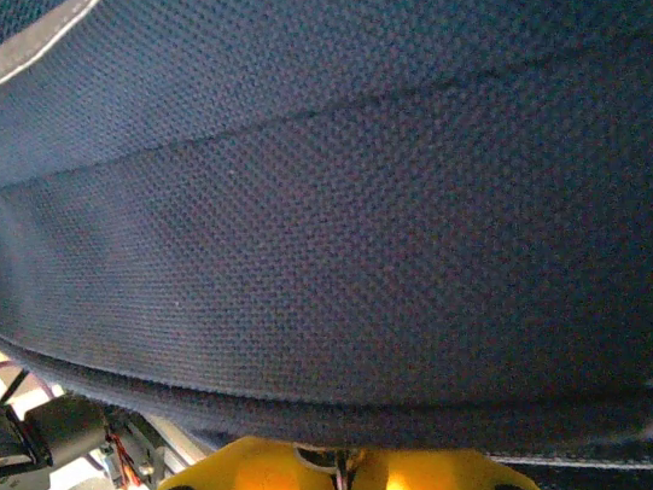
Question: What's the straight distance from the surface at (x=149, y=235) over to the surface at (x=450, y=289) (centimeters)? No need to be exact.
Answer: 5 centimeters.

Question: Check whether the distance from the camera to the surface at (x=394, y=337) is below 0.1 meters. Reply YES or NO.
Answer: YES.

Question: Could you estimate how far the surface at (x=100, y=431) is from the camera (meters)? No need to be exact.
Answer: 0.45 meters.

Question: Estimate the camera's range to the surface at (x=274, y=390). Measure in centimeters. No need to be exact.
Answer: 7 centimeters.

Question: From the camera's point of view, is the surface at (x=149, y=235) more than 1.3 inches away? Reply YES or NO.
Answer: YES.

